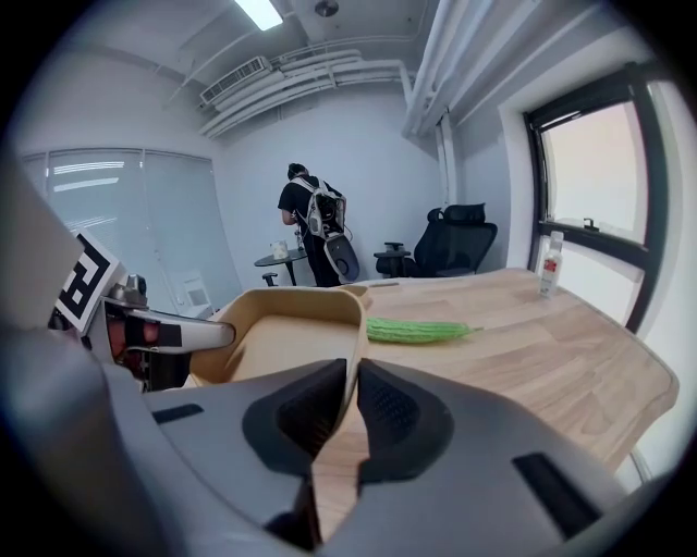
Camera-to-container at (289, 331) range?
0.16 metres
Estimate depth: pixel (225, 252).
2.11 metres
What's the depth to pixel (362, 276)?
2.19 metres
Along the viewing direction, how far away is pixel (355, 195)?
1.88 metres
Depth to pixel (302, 317), please.
0.16 metres
Camera-to-pixel (404, 261) range?
1.72 metres
Please report the distance between the lens and pixel (344, 170).
1.80 metres
